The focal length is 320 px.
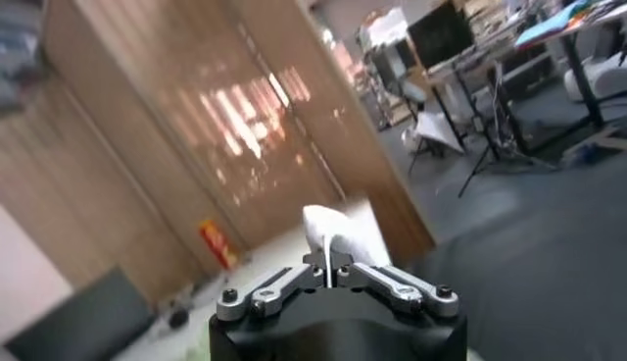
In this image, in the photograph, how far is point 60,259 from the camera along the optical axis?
4.923ft

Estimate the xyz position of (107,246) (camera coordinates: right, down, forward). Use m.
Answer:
(-0.951, 0.281, 1.478)

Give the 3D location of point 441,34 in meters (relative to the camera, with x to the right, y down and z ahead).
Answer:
(0.823, -0.967, 2.065)

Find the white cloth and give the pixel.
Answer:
[338,235]

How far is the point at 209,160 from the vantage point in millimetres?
1365

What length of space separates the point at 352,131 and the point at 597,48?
275.9 cm

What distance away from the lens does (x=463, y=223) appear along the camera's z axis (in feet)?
7.328

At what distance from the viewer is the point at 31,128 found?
4.684 ft

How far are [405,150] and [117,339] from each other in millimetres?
4313

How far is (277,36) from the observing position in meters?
1.104

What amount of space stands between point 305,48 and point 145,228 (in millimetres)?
1079

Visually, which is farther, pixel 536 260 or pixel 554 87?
pixel 554 87

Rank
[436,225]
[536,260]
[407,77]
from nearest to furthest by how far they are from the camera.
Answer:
[536,260], [436,225], [407,77]

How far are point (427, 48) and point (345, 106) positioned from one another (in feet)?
4.735

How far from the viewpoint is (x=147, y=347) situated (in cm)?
112.8

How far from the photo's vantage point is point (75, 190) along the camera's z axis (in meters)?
1.456

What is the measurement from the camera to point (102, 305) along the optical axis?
108.7 centimetres

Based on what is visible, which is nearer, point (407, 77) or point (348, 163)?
point (348, 163)
